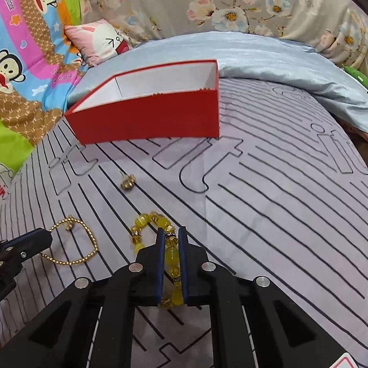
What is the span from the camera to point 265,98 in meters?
0.270

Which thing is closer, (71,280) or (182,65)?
(71,280)

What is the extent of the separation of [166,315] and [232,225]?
9.2cm

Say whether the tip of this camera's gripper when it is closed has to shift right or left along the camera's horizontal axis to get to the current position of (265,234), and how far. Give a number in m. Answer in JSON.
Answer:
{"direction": "right", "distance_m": 0.077}

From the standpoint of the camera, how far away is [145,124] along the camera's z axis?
21.4 centimetres

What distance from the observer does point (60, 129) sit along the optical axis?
1.082ft

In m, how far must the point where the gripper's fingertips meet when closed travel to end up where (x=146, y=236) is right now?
0.034

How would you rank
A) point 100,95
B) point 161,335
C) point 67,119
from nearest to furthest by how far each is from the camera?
point 161,335 → point 67,119 → point 100,95

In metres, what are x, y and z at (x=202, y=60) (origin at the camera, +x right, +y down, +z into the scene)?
(0.040, -0.240, 0.278)

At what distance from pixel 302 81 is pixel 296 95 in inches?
3.36

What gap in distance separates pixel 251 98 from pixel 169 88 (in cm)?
17.3

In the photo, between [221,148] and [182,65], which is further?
[182,65]

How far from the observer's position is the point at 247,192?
0.161 m

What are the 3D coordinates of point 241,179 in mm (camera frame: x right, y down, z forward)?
(59, -6, 172)

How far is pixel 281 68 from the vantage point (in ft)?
1.063

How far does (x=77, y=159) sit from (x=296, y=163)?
30.3 centimetres

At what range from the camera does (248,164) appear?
7.16 inches

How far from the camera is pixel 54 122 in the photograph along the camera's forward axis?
1.280ft

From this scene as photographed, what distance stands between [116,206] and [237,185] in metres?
0.126

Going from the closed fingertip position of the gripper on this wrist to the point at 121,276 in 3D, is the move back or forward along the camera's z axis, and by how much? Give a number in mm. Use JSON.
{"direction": "back", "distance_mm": 64}

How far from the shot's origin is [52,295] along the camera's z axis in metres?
0.112

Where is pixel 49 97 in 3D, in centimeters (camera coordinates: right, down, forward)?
(-44.6, -30.3, 40.7)

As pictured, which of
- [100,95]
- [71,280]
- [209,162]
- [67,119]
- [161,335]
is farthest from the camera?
[100,95]

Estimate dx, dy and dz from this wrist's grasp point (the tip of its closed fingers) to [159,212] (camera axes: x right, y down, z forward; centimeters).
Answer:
(-1.6, -1.4, 3.5)

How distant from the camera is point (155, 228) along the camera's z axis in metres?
0.153

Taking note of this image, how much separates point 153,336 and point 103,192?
0.158 metres

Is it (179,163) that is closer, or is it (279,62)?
(179,163)
